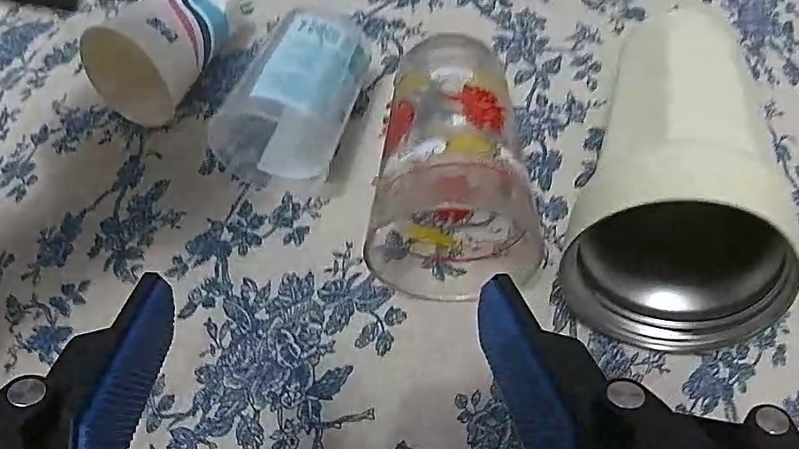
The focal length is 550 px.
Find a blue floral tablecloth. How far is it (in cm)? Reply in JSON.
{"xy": [293, 391], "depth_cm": 20.0}
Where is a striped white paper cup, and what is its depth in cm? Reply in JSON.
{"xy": [156, 59], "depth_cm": 27.5}
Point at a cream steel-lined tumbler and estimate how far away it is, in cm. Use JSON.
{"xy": [682, 178], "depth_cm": 13.4}
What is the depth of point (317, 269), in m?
0.235
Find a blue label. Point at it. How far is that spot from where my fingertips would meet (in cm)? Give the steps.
Where the fingertips would meet: pixel (329, 296), depth ≈ 12.9 cm
Blue label: pixel (311, 59), depth ≈ 24.7 cm
Forward = object depth − fingertip depth = 24.7 − 12.9 = 11.8 cm
Right of the fingertips ≈ -0.7 cm
Down from the fingertips ≈ -7.6 cm
Distance = √(forward² + right² + down²) = √(11.8² + (-0.7)² + (-7.6)²) = 14.1 cm
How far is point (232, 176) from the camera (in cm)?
27.8
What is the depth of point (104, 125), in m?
0.321
